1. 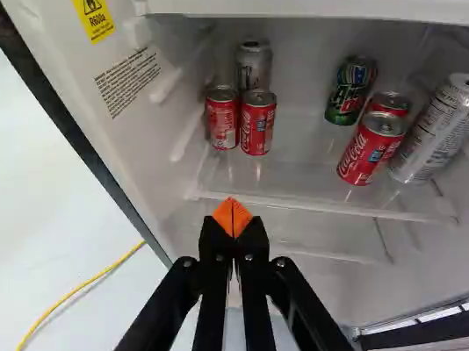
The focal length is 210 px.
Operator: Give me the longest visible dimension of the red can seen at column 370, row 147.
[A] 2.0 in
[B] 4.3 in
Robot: [B]
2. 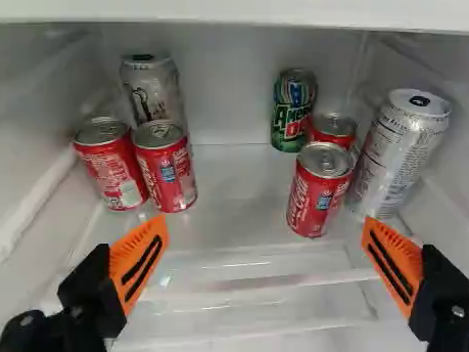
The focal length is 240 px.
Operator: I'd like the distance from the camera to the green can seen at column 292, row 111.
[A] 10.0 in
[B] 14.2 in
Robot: [B]
